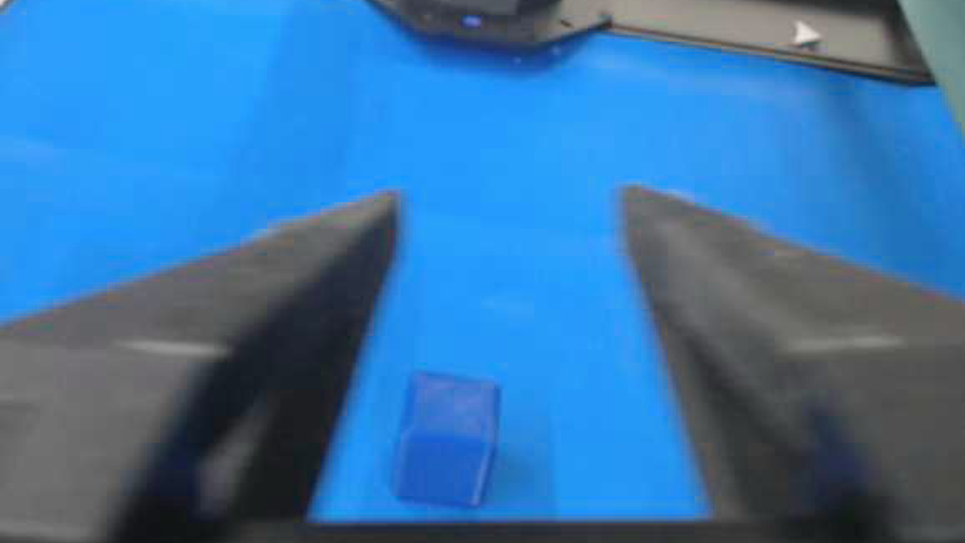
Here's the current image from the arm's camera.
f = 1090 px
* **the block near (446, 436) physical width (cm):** 4
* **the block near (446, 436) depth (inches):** 17
